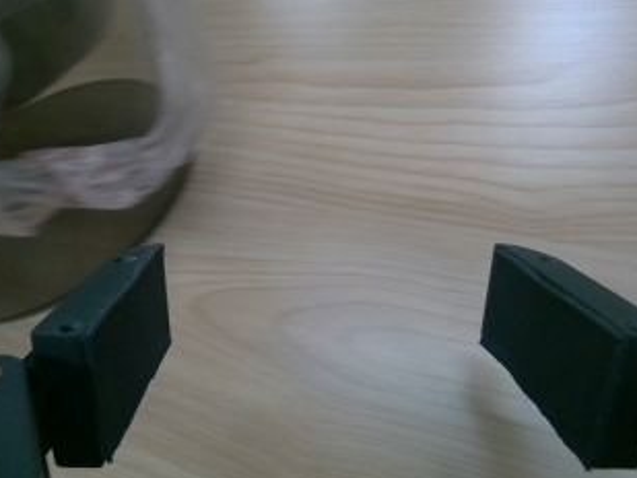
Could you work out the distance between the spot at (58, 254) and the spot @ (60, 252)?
about 0.1 cm
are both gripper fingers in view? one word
Yes
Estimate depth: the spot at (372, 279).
about 14.7 cm
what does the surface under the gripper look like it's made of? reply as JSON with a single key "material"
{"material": "wood or wood-effect laminate"}
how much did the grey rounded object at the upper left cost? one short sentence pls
I can't tell its price from the photo.
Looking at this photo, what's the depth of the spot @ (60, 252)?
about 16.6 cm
